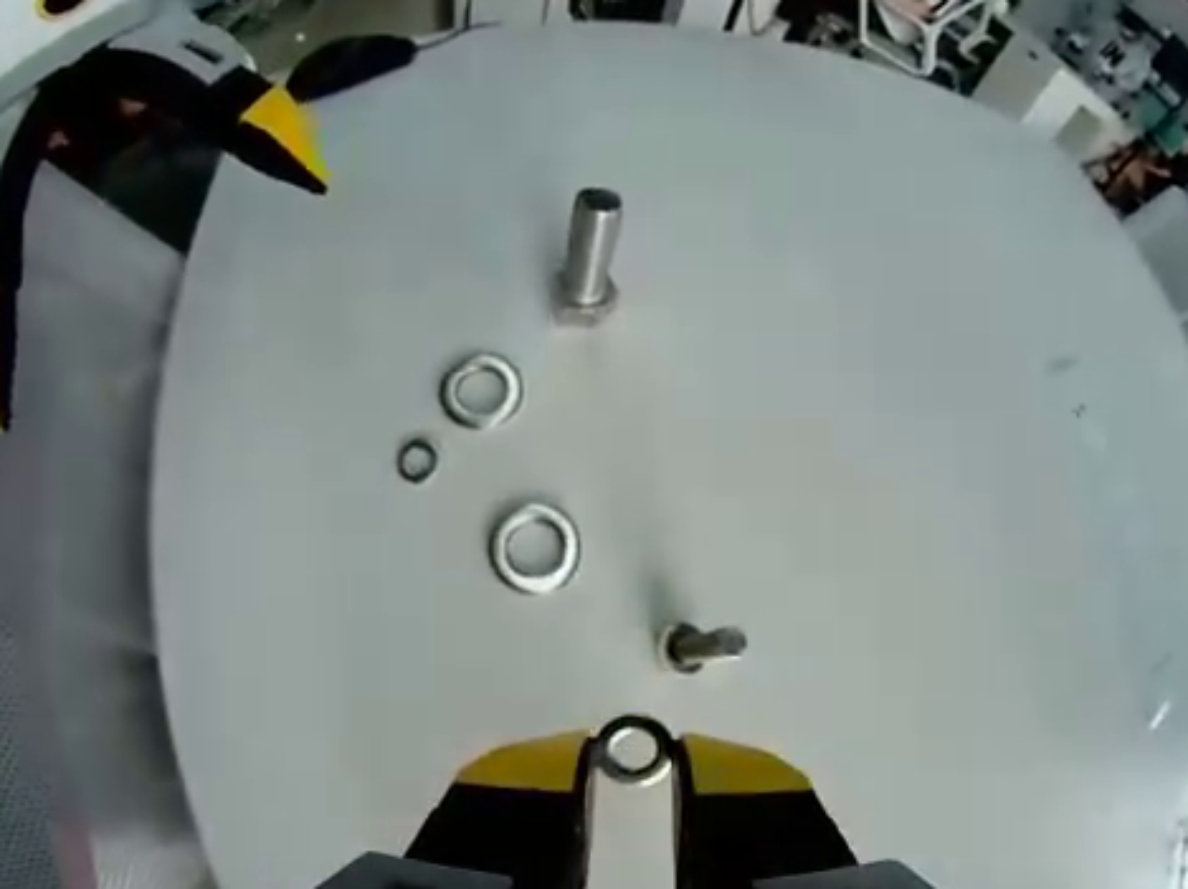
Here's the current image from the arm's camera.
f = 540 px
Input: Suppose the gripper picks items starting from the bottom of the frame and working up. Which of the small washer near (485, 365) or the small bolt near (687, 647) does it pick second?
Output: the small washer
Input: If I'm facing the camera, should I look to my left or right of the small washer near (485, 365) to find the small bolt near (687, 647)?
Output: left
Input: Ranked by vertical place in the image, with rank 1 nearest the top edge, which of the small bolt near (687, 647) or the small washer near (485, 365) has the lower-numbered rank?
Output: the small washer
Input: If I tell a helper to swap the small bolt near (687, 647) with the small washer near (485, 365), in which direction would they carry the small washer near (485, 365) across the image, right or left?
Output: right
